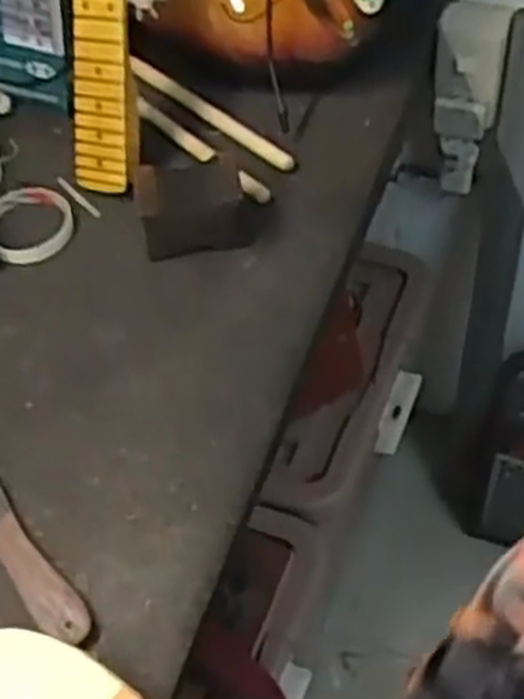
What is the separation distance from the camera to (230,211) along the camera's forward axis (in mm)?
906

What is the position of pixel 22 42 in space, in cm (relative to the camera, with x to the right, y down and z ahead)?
(-23.6, -29.8, 105.2)

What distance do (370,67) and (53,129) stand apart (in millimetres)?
325

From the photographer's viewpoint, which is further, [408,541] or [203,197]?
[408,541]

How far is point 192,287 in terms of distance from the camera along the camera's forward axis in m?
0.917

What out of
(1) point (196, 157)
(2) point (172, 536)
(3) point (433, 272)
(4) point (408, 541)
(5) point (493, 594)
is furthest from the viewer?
(4) point (408, 541)

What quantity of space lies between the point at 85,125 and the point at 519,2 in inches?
19.67

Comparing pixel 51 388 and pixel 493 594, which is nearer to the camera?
pixel 493 594

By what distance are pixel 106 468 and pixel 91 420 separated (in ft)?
0.190

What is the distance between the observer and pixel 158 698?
2.240ft

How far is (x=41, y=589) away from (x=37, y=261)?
1.112ft

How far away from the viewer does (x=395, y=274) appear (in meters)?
1.397

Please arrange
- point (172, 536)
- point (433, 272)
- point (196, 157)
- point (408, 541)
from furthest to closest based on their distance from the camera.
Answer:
1. point (408, 541)
2. point (433, 272)
3. point (196, 157)
4. point (172, 536)

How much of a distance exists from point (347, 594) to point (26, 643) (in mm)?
927

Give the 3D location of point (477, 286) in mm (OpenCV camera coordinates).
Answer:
(291, -82, 1383)

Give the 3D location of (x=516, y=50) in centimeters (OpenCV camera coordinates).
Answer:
(27.7, -31.9, 114.7)

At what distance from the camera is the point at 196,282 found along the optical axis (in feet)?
3.020

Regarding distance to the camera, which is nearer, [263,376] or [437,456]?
[263,376]

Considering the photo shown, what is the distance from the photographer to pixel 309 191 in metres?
0.996

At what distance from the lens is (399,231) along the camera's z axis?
1.394 m

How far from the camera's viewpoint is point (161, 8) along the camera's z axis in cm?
105.0

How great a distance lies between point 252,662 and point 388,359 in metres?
0.500

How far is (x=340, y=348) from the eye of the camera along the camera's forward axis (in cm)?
122.8
